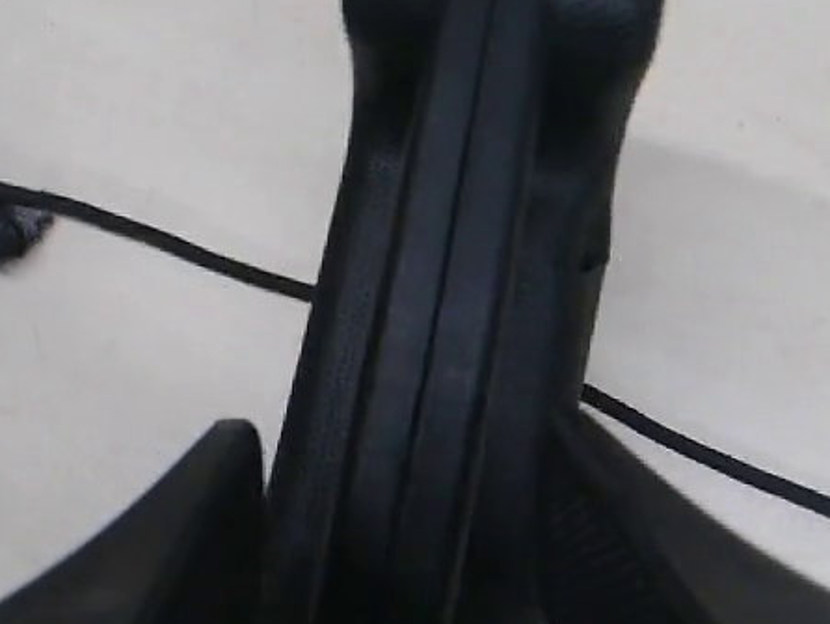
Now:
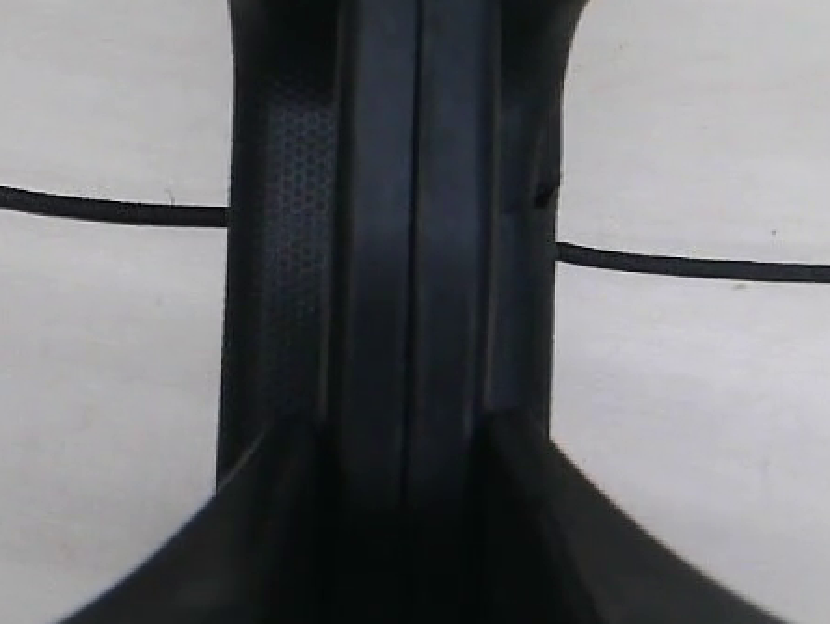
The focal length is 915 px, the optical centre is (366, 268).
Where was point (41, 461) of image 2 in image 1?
hidden
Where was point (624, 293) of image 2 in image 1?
hidden
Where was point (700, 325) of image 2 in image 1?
out of view
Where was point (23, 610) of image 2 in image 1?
out of view
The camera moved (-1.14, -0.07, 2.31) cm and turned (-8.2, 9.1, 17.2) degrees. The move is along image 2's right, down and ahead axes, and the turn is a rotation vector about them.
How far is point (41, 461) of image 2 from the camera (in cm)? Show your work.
Same point in image 1: hidden, so can't triangulate
Depth by eye ≈ 33.4 cm
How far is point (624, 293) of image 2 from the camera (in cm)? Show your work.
Same point in image 1: hidden, so can't triangulate
Depth by eye ≈ 33.3 cm
